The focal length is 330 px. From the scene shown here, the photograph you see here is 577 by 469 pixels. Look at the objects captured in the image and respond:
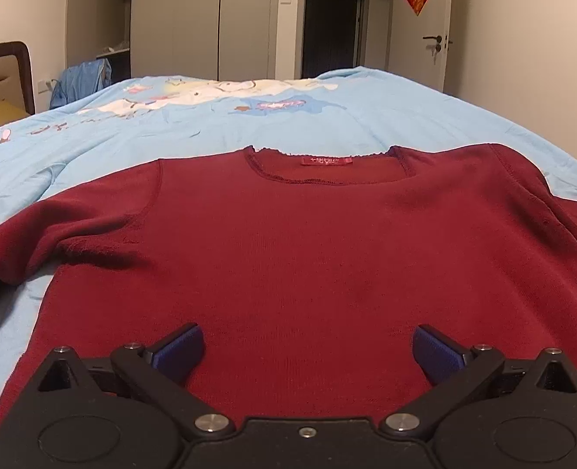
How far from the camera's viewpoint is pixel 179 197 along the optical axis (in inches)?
10.87

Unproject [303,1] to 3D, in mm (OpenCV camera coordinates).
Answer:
(94, -1974, 2250)

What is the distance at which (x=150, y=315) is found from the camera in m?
0.152

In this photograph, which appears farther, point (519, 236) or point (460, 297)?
point (519, 236)

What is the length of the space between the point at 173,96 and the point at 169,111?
481mm

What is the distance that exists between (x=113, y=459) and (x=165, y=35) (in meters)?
2.992

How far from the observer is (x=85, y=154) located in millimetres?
421

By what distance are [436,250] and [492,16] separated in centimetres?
239.0

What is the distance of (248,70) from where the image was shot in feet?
8.185

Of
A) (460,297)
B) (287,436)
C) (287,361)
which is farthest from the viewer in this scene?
(460,297)

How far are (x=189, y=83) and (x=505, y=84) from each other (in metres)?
1.869

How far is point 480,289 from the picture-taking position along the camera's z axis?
160 millimetres

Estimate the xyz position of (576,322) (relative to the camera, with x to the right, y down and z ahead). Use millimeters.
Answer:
(171, 51, 133)

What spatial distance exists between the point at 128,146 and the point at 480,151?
47.4cm

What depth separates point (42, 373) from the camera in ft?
0.229

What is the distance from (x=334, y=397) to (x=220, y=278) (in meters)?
0.090

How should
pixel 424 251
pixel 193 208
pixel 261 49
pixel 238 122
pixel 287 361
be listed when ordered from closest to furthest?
pixel 287 361, pixel 424 251, pixel 193 208, pixel 238 122, pixel 261 49

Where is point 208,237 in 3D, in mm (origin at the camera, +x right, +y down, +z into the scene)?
(-53, 1, 213)

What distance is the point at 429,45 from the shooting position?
1.852m

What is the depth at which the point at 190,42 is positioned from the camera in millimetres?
2317

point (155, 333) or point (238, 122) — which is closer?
point (155, 333)

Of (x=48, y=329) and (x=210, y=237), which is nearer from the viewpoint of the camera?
(x=48, y=329)

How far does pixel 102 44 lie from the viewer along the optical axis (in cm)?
236.5
